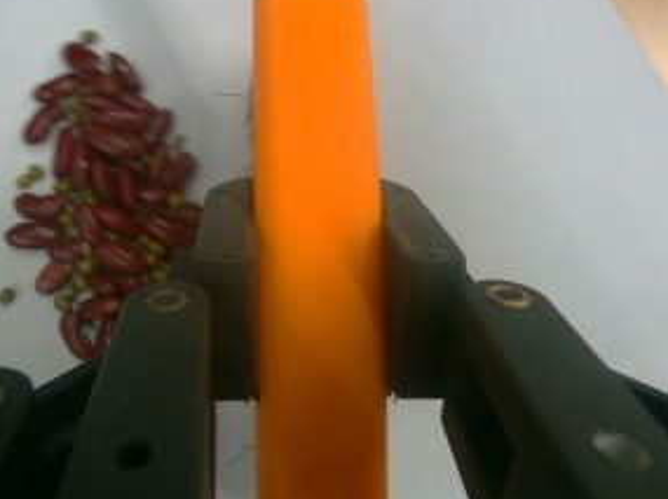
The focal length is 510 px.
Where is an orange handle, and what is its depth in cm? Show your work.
Location: (319, 272)
Opposite edges: (257, 228), (381, 226)
Span in pixels = √((381 - 257)² + (228 - 226)²) = 124 px
True span ≈ 2.0 cm
Distance from the camera = focal length · true span / span in pixels = 510 · 2.0 / 124 = 8.2 cm
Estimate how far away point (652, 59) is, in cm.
24.1
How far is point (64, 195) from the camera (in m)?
0.160
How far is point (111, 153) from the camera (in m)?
0.162
